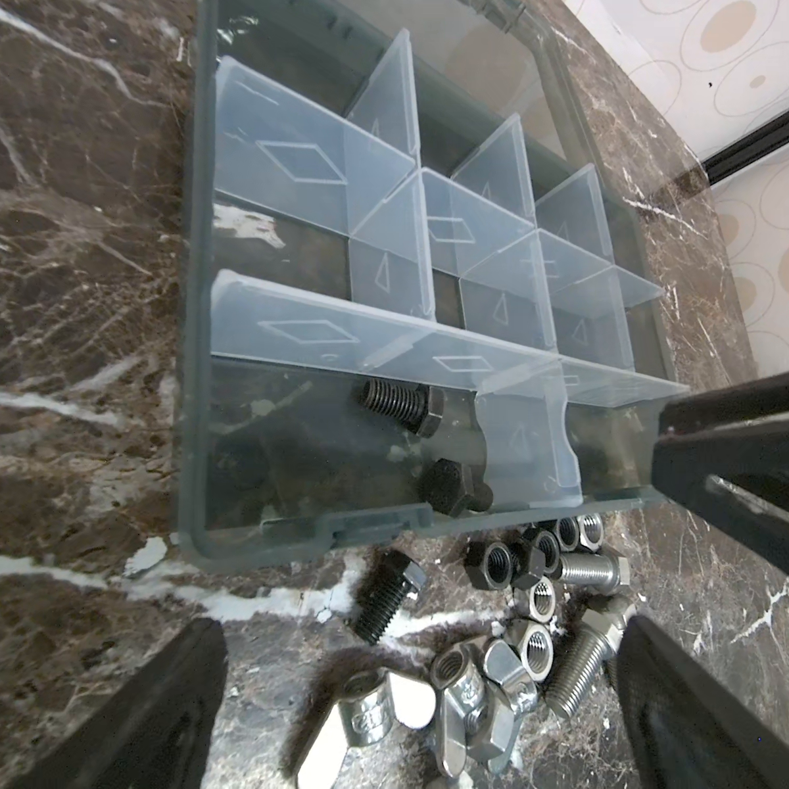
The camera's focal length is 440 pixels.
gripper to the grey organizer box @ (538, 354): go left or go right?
Right.

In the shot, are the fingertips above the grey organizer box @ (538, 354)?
No.

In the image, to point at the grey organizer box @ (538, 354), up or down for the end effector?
Up.

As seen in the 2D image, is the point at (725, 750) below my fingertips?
Yes.

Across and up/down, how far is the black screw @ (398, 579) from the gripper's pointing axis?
0.6 cm left, then 5.3 cm down.

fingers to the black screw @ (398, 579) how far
8.5 cm.

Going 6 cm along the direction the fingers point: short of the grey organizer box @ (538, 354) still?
Yes.

